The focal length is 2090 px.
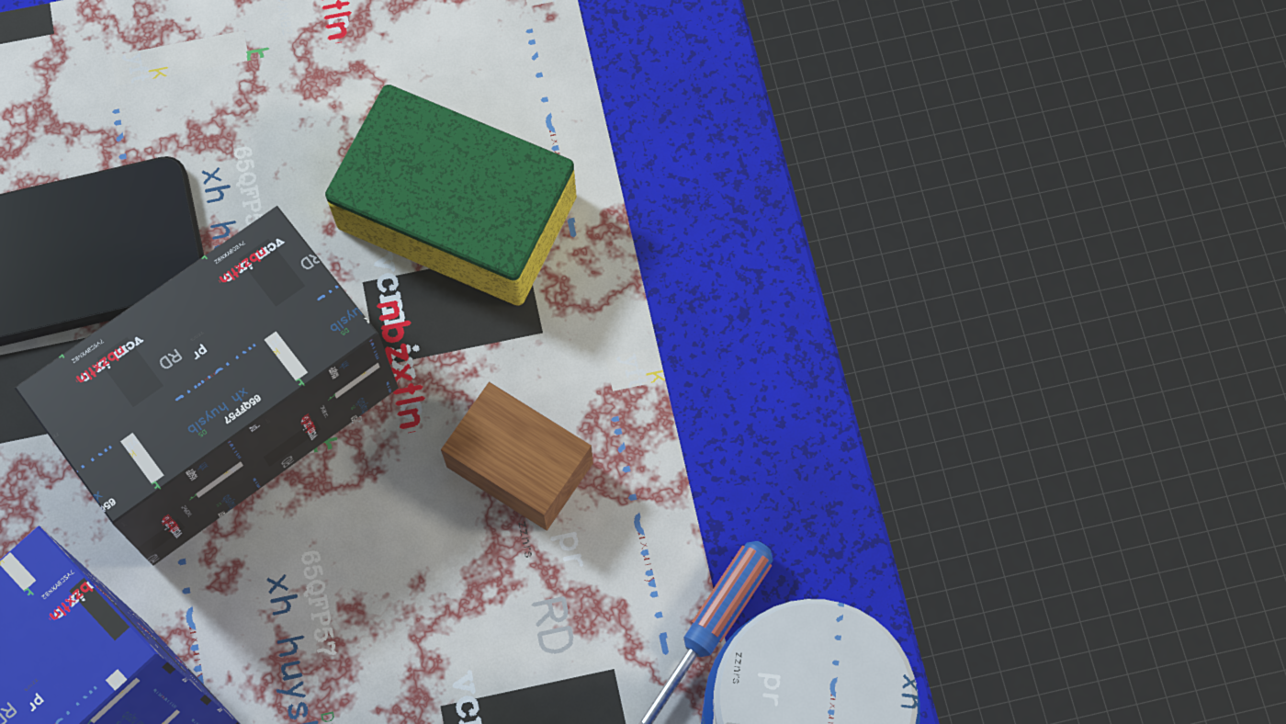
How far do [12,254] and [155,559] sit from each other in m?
0.16

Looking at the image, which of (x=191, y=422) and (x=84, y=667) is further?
(x=191, y=422)

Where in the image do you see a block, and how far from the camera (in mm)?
(517,456), 876 mm

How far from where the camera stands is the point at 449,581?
886 mm

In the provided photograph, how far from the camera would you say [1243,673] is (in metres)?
1.76

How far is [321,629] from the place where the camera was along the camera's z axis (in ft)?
2.89

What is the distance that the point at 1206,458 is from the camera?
1820 mm

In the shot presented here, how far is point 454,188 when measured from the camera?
0.91 meters

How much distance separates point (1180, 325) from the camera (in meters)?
1.86

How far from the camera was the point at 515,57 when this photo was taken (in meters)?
0.97

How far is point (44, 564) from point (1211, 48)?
1478 mm

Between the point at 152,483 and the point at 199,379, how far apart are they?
0.151 ft

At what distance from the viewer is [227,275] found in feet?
2.81

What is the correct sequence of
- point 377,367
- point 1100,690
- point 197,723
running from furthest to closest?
1. point 1100,690
2. point 377,367
3. point 197,723

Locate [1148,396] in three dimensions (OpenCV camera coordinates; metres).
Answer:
(0.445, 0.030, 1.839)

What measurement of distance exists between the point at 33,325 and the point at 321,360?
0.513 ft

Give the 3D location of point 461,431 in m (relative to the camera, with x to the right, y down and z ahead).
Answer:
(-0.076, 0.029, 0.880)

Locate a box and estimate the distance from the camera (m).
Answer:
(211, 385), 0.840 m

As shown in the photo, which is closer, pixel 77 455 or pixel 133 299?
pixel 77 455
